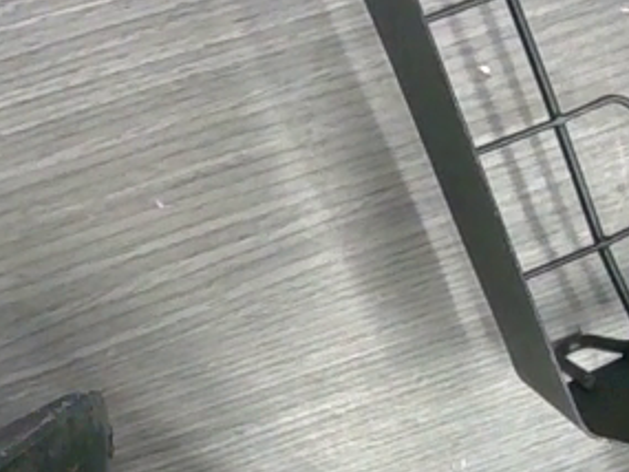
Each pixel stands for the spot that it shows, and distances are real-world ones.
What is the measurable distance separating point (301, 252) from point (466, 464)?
0.08 meters

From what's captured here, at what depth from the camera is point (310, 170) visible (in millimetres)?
265

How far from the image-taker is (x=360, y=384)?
0.891 ft

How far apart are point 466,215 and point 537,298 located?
0.04 metres

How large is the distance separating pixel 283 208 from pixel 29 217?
6.7cm

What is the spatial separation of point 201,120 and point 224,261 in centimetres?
3.8

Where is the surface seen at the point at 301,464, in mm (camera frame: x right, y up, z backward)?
(-3, -66, -273)

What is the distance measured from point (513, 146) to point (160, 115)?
97 mm

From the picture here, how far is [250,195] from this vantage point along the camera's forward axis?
0.26 meters

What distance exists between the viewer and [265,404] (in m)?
0.27

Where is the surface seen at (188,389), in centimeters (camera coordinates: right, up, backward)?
(-3.4, -4.3, -26.7)

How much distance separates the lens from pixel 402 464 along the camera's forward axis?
0.903ft

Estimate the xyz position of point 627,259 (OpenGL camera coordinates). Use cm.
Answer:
(9.3, -0.7, -27.5)

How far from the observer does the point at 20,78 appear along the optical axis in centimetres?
25.6

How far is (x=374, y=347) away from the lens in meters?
0.27

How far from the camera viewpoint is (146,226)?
0.26 meters

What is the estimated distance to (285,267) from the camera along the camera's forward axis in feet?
0.87

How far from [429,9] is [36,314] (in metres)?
0.13
